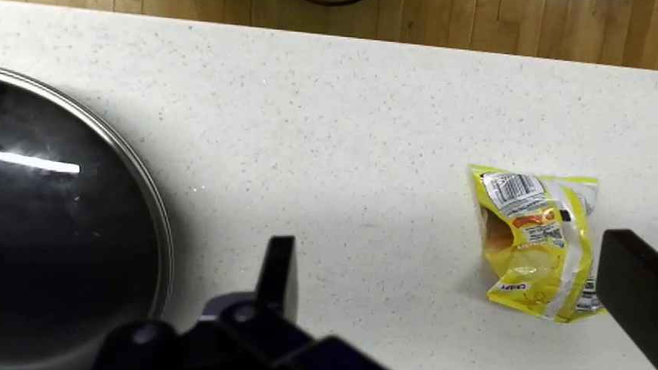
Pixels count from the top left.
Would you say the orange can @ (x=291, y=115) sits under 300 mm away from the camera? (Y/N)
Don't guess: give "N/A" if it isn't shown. N/A
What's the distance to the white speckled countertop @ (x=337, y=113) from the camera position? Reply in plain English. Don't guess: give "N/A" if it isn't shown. Maybe 479 mm.
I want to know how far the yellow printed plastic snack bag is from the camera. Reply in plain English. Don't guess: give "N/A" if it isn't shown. The camera is 479 mm from the yellow printed plastic snack bag.
